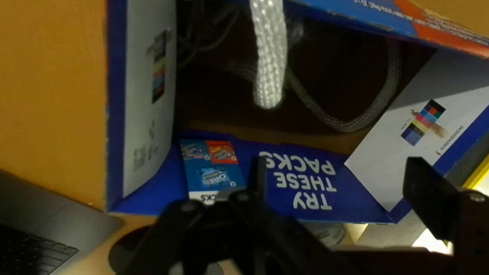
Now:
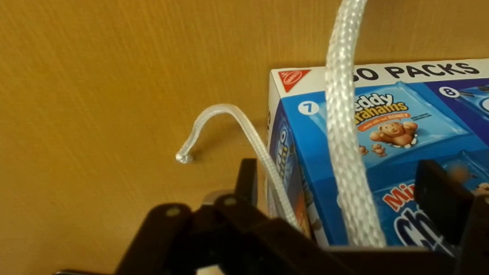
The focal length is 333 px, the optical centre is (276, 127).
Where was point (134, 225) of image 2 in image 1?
[7, 78]
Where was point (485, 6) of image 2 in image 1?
out of view
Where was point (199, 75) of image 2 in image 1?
out of view
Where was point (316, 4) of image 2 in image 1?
out of view
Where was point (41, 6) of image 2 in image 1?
out of view
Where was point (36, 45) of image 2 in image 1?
out of view
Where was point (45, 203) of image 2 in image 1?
out of view
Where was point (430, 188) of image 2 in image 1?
on the gripper
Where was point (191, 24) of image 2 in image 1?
out of view
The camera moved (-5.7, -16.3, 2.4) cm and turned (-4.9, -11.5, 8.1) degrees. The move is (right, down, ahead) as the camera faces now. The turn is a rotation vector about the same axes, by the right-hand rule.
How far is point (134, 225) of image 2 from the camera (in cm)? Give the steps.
In image 1: (7, 78)
Lens distortion: small
Without the rotation = (7, 78) rotated by (4.9, 11.5, -8.1) degrees = (96, 86)
Parallax in y = 86 − 225 = -139 px
Pixels from centre = 86 − 127 = -41 px
Depth = (focal length × move down − pixels from centre × move ahead) ÷ parallax = (333 × (-16.3) − (-41) × 2.4) ÷ (-139) = (-5427.9 − (-98.4)) ÷ (-139) = -5329.5 ÷ (-139) = 38.3 cm
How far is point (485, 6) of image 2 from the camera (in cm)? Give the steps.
In image 1: out of view, so can't triangulate
Depth ≈ 27.6 cm
